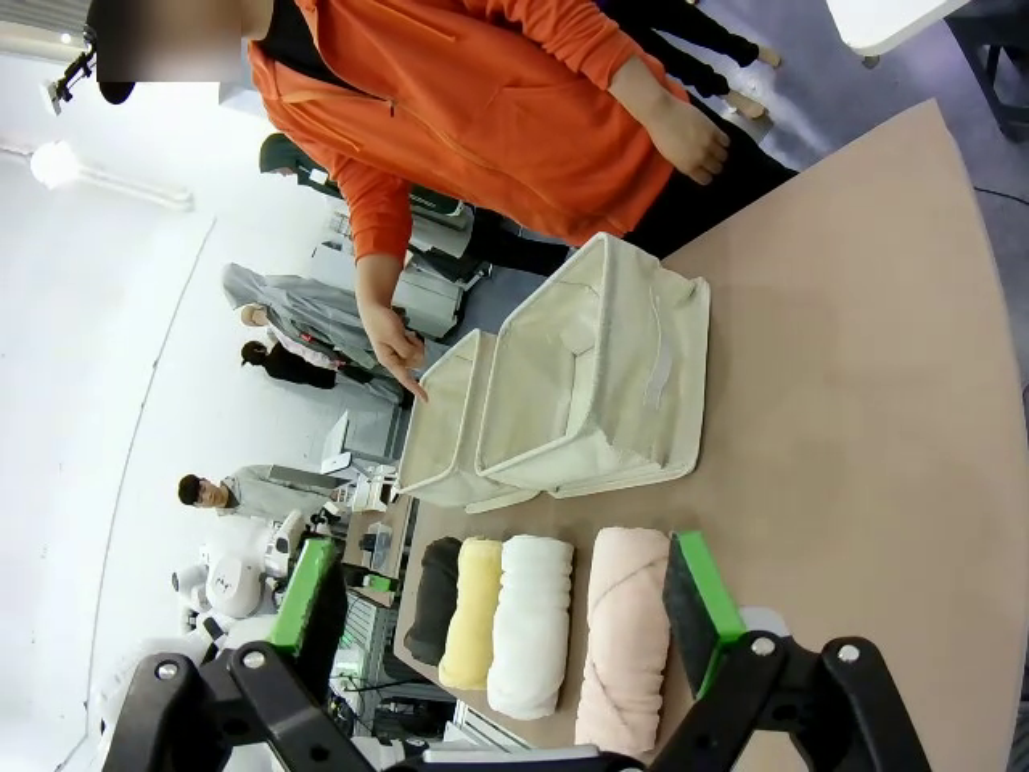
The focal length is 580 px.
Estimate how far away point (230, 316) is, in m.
5.387
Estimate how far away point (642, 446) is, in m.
0.523
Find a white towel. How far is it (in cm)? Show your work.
Position in the image: (531, 623)
Edge pixels: (493, 624), (568, 632)
Size in pixels = √((568 − 493)² + (632 − 624)²) = 75 px
True size ≈ 8.5 cm
Depth = focal length × true size ÷ size in pixels = 580 × 8.5 ÷ 75 = 65.7 cm
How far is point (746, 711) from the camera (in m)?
0.080
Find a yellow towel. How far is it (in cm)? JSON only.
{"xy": [467, 660], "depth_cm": 72.4}
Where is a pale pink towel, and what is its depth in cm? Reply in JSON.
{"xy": [627, 650], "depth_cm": 46.6}
